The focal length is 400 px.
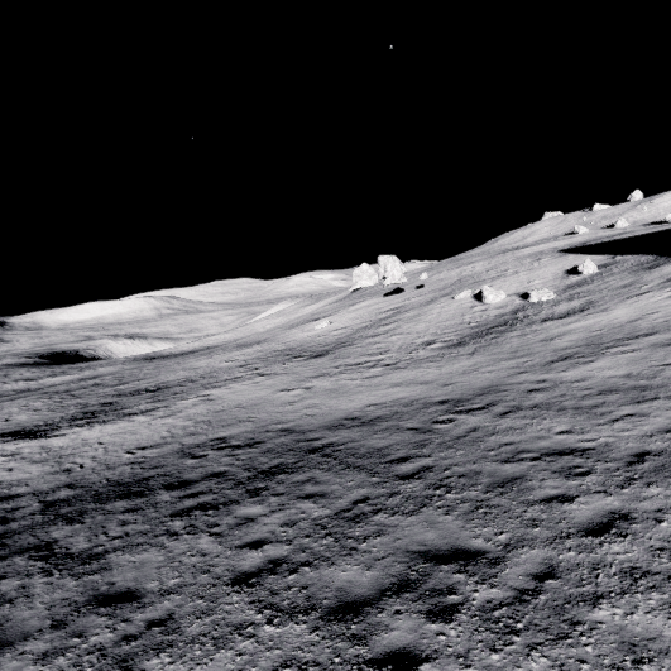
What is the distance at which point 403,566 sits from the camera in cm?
618

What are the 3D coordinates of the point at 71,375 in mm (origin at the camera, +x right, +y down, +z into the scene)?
(-46255, 7431, 74553)

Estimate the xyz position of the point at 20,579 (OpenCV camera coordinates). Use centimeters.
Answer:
(-653, 513, 869)

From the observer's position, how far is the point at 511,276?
38086 millimetres

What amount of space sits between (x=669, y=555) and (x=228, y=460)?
11.9 m

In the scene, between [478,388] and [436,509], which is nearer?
[436,509]

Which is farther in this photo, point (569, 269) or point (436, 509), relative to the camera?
point (569, 269)

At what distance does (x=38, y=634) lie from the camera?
6.69 metres

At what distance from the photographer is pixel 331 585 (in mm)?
6156

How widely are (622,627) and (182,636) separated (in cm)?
580

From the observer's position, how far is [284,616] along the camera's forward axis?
575cm

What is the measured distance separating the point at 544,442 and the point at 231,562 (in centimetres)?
727

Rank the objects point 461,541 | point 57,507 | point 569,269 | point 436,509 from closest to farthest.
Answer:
point 461,541
point 436,509
point 57,507
point 569,269

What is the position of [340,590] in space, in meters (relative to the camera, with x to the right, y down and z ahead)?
(0.09, 3.91, 5.99)

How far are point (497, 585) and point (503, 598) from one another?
24 centimetres

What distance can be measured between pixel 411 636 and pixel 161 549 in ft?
19.8

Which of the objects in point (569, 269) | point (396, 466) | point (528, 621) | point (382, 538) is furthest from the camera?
point (569, 269)

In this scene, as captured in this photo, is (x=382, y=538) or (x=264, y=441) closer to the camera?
(x=382, y=538)

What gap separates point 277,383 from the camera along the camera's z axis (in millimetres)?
26168

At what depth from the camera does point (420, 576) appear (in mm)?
5863

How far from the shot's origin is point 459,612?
502cm

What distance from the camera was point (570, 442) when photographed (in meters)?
8.82

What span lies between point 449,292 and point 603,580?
38116 mm
